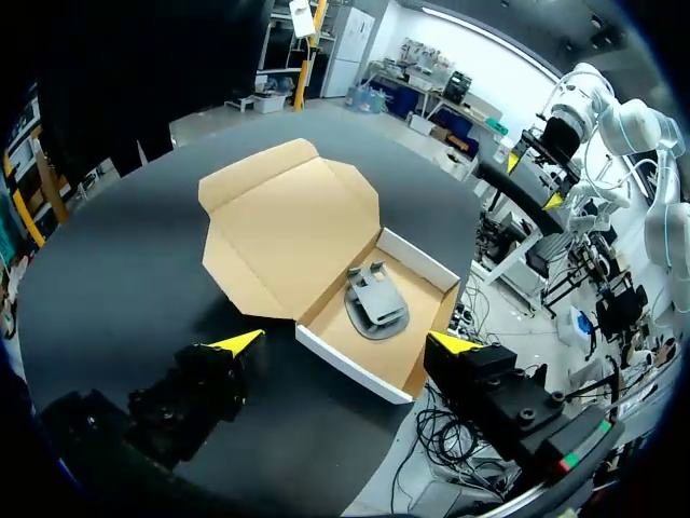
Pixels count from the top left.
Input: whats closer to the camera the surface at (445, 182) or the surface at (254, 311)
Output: the surface at (254, 311)
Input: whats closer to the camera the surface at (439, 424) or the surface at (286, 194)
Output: the surface at (286, 194)
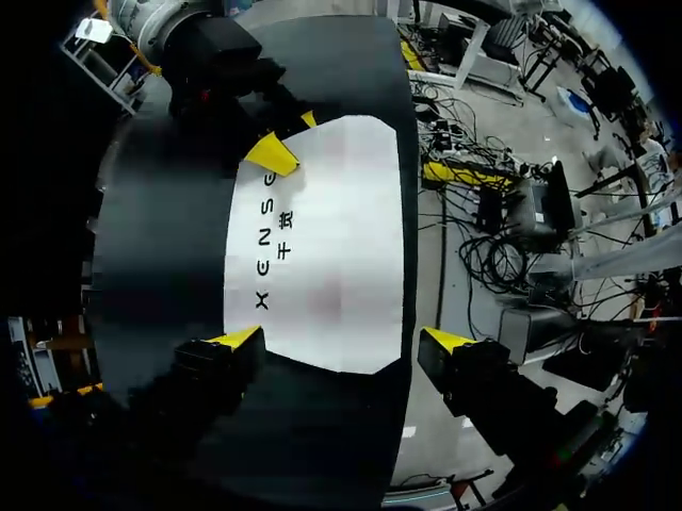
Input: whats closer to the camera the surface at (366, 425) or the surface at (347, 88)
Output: the surface at (366, 425)
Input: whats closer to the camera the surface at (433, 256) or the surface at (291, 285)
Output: the surface at (291, 285)
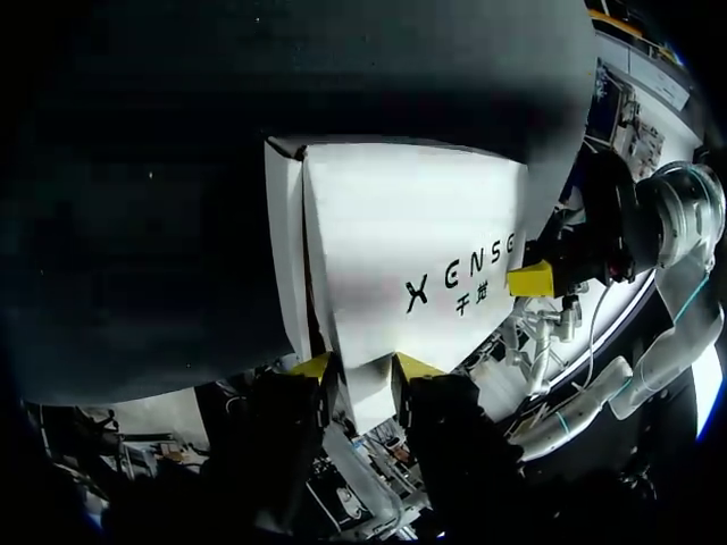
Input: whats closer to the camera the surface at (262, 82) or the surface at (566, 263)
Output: the surface at (262, 82)
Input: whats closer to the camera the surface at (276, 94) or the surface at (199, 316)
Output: the surface at (276, 94)
